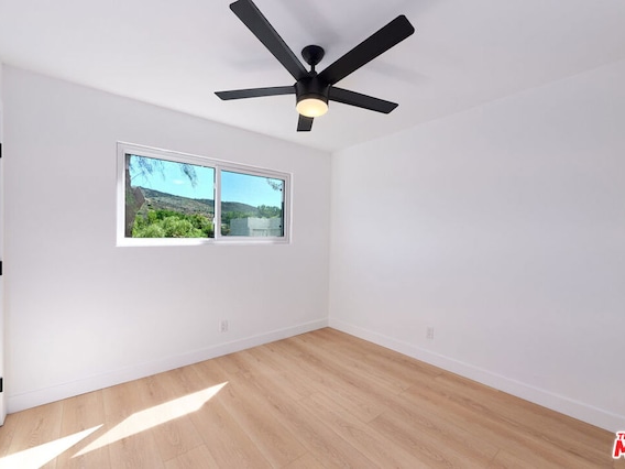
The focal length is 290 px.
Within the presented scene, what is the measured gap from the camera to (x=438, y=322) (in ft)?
9.56

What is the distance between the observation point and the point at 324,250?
407cm

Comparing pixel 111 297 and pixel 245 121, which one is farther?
pixel 245 121

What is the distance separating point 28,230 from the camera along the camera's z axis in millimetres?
2116

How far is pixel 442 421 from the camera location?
2054 millimetres

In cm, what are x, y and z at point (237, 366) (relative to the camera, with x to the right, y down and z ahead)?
(-75, 131, 286)

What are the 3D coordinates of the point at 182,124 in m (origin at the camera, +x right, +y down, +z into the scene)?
(-1.28, -1.08, 2.81)

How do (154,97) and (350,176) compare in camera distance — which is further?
(350,176)

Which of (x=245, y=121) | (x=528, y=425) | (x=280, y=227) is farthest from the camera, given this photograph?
(x=280, y=227)

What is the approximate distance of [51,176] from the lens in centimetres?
220

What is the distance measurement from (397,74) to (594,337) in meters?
2.37

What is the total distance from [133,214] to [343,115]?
2.20m

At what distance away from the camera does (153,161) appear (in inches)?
109

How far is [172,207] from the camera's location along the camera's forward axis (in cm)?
287

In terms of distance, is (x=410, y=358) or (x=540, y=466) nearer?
(x=540, y=466)

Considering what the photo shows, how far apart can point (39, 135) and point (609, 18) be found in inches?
148

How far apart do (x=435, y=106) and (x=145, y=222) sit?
2.92m

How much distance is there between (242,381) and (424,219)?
2.40m

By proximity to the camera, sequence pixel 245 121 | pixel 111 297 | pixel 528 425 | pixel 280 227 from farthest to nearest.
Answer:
pixel 280 227 → pixel 245 121 → pixel 111 297 → pixel 528 425

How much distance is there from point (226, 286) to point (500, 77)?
311 cm

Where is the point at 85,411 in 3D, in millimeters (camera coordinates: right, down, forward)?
(-1675, 1301, 2113)

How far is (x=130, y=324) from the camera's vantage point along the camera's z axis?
2554 mm

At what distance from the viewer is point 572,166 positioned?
2.14 meters
